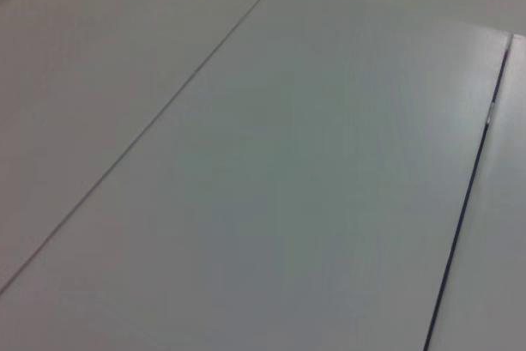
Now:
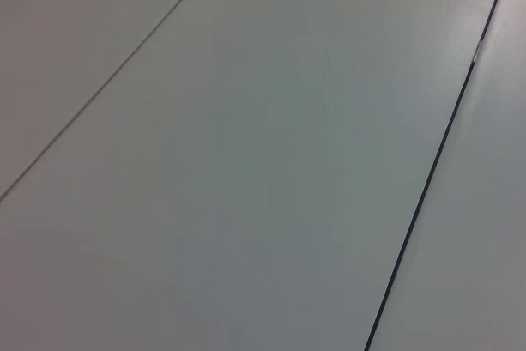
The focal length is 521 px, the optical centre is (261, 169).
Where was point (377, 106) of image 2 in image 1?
[392, 172]
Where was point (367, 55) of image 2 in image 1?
[378, 121]
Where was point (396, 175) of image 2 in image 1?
[418, 242]
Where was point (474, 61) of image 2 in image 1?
[487, 123]
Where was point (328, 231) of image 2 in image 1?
[351, 305]
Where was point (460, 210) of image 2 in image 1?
[490, 277]
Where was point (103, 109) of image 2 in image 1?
[115, 187]
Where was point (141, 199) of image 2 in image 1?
[153, 279]
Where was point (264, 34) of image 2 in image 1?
[274, 107]
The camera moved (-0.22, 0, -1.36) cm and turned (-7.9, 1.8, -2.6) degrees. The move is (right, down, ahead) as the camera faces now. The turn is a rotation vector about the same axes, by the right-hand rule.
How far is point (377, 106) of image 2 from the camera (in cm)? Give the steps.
In image 1: (392, 172)
Lens distortion: small
With the camera's turn undone = (392, 172) rotated by (7.9, -1.8, 2.6) degrees = (377, 106)
Parallax in x = 377 - 377 = 0 px, too small to triangulate
Depth by eye: about 60.1 cm
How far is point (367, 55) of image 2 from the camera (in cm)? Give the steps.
In image 1: (378, 121)
Lens distortion: small
With the camera's turn undone = (378, 121) rotated by (7.9, -1.8, 2.6) degrees = (367, 53)
Parallax in y = 53 - 55 = -2 px, too small to triangulate
Depth by eye: about 64.1 cm
